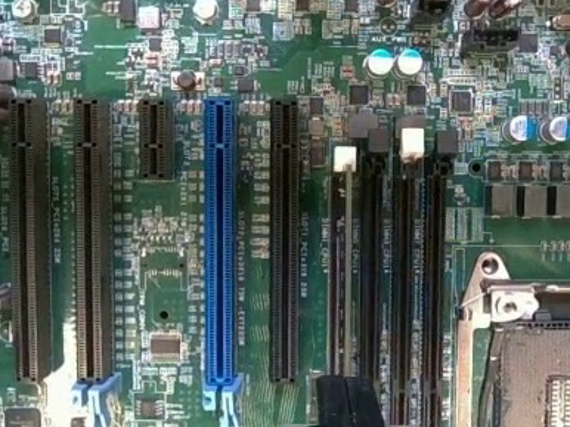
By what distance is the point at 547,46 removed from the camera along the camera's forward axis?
7.37 inches

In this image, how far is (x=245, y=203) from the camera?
0.191 m

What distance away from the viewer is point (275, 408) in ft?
0.633

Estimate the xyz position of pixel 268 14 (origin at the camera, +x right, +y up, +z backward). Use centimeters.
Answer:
(-0.5, 6.5, -18.9)

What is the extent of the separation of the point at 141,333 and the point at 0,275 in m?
0.050

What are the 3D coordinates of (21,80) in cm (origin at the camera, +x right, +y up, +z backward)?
(-8.6, 4.3, -19.1)

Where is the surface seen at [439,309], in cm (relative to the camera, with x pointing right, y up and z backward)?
(5.1, -3.1, -18.9)

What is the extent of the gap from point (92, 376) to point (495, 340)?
132 millimetres

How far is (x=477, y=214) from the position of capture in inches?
7.46

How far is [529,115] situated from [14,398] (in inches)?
7.64

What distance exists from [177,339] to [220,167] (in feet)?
0.192

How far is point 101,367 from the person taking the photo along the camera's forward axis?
0.190 meters

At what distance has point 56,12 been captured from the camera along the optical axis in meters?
0.190

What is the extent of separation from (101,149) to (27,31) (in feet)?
0.152

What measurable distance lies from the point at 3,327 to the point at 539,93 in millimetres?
192

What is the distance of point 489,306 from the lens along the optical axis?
189 millimetres

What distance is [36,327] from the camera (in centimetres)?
18.6

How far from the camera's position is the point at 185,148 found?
0.626 feet
